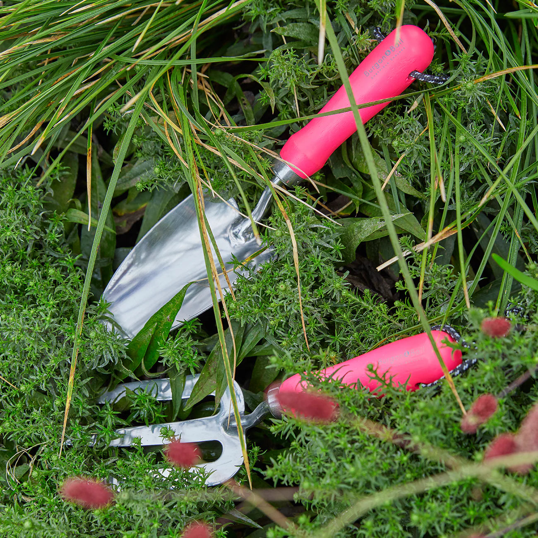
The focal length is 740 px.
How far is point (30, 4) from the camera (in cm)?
54.9
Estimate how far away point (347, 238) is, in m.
0.55
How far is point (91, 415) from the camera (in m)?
0.56
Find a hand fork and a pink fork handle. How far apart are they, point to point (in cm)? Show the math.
Hand fork: pixel (351, 371), depth ≈ 48.5 cm
Pink fork handle: pixel (392, 365), depth ≈ 48.0 cm
Difference across the image ≈ 2.6 cm
Depth difference = 48.5 - 48.0 = 0.5 cm
Total distance = √(difference across the image² + depth difference²) = √(2.6² + 0.5²) = 2.6 cm
